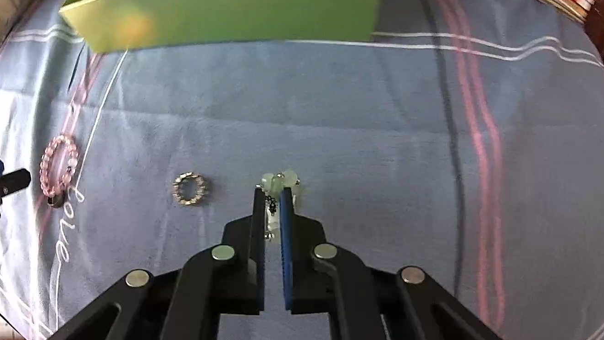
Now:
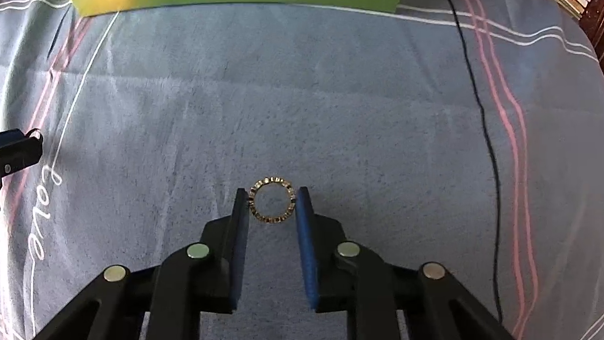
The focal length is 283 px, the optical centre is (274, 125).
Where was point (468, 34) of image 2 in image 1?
[447, 56]
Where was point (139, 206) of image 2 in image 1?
[145, 220]
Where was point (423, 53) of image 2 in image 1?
[397, 81]
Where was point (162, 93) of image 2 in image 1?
[163, 127]
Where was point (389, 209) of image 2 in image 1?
[348, 229]
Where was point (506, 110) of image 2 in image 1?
[480, 134]
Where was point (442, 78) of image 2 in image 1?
[414, 106]
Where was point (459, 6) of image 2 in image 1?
[441, 27]
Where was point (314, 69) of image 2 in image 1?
[289, 104]
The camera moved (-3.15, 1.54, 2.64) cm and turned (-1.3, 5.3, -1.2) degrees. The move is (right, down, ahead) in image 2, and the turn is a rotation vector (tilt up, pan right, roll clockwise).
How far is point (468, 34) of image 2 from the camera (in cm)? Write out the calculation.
In image 1: (447, 56)
Lens distortion: too large to triangulate
Estimated depth ≈ 18.2 cm
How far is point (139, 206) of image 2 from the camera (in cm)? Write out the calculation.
In image 1: (145, 220)
Lens distortion: too large to triangulate
Estimated depth ≈ 13.7 cm
